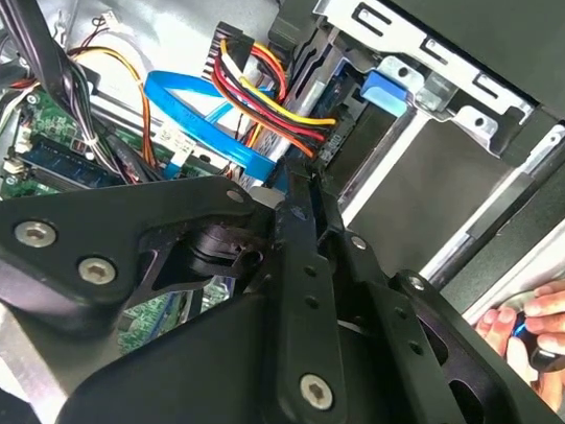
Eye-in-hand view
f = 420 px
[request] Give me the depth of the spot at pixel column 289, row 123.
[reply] 0.15 m
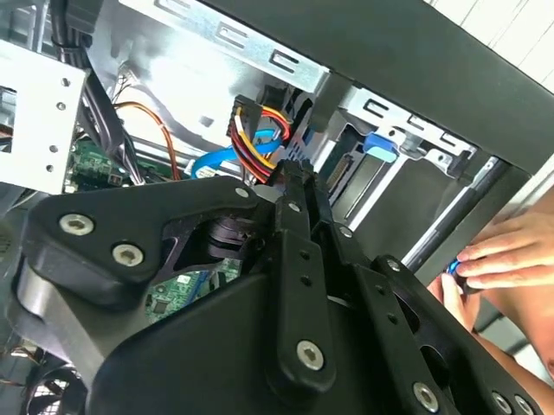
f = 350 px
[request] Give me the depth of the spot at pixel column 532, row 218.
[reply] 0.43 m
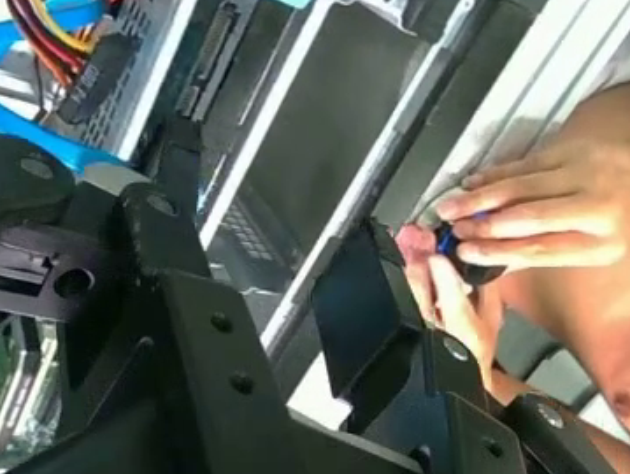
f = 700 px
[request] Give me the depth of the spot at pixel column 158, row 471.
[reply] 0.07 m
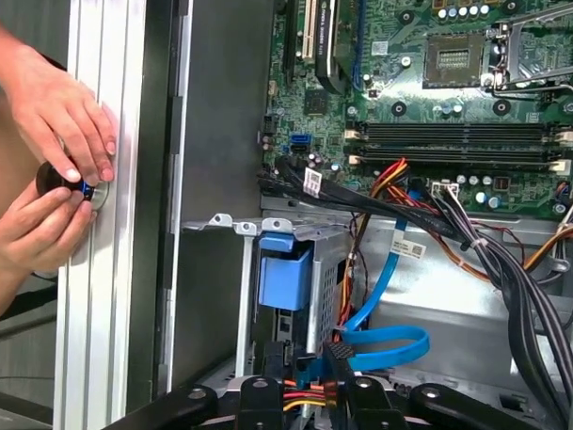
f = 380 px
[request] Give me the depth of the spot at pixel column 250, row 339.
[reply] 0.21 m
